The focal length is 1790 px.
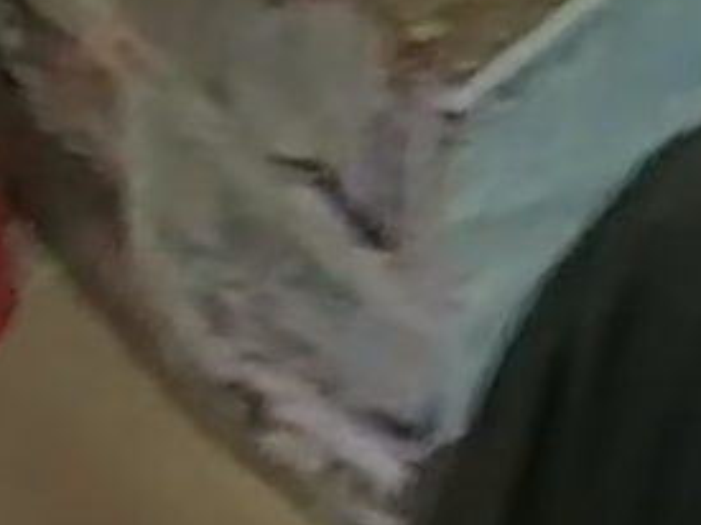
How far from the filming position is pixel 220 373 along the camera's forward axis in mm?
1476

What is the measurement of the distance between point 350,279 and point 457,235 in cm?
16.9

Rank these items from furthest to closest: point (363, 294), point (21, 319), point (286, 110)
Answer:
point (21, 319) > point (363, 294) > point (286, 110)

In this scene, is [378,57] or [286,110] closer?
[378,57]

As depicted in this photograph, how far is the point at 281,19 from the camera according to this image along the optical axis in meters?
1.000

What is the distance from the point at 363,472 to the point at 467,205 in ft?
1.497

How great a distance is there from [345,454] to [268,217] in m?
0.269

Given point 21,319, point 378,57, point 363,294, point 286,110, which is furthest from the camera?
point 21,319

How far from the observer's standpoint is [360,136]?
105.4cm

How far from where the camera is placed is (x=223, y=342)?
143.7cm

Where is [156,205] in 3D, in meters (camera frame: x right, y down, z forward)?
(-0.147, -0.043, 1.358)

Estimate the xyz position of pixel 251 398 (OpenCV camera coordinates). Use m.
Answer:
(-0.080, 0.109, 1.454)

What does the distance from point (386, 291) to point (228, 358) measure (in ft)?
1.039

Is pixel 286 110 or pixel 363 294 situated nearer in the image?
pixel 286 110

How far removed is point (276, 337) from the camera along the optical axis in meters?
1.367

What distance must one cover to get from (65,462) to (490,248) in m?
0.817

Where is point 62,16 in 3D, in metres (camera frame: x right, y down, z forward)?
(-0.217, -0.185, 1.332)

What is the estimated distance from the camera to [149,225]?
139.6 cm

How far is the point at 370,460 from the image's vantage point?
138.6cm

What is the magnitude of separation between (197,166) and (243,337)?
202 millimetres

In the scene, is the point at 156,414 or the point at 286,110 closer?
the point at 286,110

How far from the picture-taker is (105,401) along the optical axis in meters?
1.768

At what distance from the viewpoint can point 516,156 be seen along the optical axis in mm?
999
